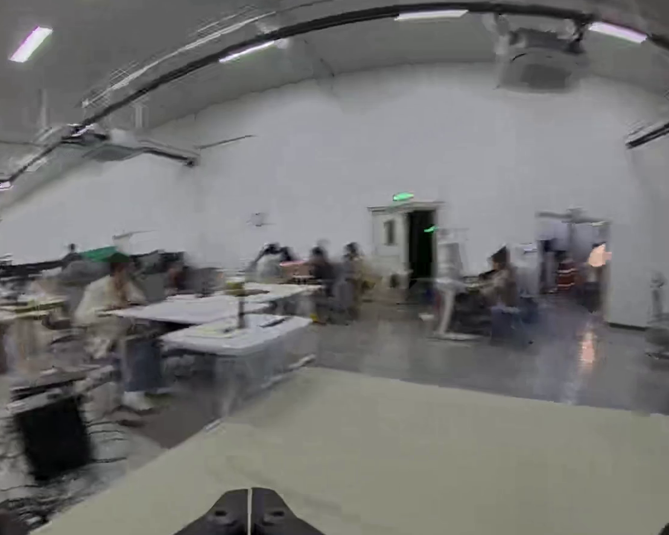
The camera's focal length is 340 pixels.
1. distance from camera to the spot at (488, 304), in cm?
Maybe 476.3 centimetres.
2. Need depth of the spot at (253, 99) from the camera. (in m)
Approximately 8.333 metres.
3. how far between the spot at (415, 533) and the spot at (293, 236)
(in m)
Around 7.933 metres.
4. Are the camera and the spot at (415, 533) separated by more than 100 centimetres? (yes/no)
no
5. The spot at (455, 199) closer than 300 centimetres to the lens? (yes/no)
no
